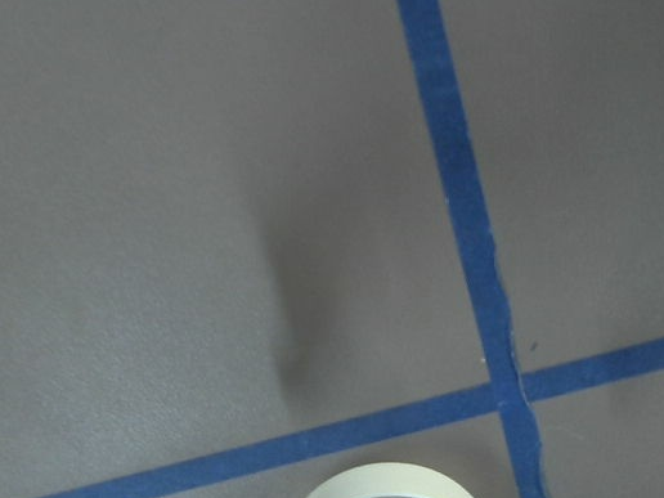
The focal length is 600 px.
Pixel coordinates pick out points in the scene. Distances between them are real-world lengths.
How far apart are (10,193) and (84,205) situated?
21 millimetres

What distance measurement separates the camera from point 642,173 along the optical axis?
16.8 centimetres

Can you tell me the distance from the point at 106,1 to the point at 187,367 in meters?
0.107

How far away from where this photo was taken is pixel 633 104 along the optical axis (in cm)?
16.4

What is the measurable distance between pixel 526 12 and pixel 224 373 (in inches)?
5.35

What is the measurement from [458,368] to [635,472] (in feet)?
0.220

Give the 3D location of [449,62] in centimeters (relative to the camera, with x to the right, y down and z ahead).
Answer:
(3.2, -5.1, 16.1)

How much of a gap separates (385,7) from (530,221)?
0.073m

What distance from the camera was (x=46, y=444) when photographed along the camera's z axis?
0.636ft

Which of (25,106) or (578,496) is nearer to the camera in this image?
(25,106)

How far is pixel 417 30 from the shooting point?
0.159 meters

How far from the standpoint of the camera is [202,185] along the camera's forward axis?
17.2cm

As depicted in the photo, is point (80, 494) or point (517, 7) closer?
point (517, 7)

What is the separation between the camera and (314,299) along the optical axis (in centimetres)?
17.9

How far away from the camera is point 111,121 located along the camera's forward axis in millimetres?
169

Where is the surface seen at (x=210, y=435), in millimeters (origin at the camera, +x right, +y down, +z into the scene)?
(-38, 58, 191)

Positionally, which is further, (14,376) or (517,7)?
(14,376)

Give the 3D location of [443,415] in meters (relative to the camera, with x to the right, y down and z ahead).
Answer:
(0.034, 0.051, 0.186)

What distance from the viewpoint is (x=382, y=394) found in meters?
0.185

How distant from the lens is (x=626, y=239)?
0.173 metres
